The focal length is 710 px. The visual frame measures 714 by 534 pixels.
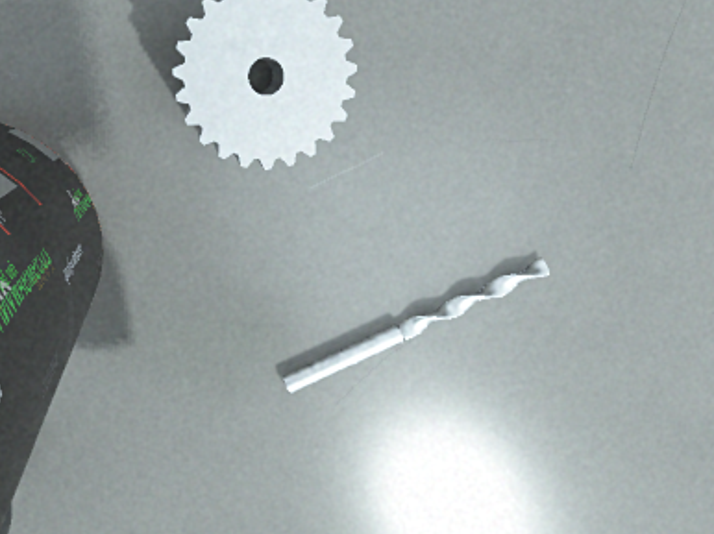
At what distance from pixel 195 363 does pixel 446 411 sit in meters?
0.065

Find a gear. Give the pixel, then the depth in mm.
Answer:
(298,76), 136 mm

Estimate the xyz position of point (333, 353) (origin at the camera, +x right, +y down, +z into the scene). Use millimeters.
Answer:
(-6, 21, 170)

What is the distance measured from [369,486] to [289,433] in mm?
27

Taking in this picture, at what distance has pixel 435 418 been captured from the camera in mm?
184

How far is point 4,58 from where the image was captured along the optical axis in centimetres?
13.9

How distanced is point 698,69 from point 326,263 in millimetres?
94

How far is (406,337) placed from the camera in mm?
171

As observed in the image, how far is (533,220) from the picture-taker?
0.176 meters

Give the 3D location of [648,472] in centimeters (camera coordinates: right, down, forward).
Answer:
(7.8, 5.6, 20.3)

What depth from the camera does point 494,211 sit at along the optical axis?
0.173 metres

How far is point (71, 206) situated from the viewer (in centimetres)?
12.6

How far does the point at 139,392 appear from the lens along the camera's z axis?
164mm

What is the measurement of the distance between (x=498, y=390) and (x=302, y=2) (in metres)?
0.106

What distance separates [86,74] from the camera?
5.67 inches
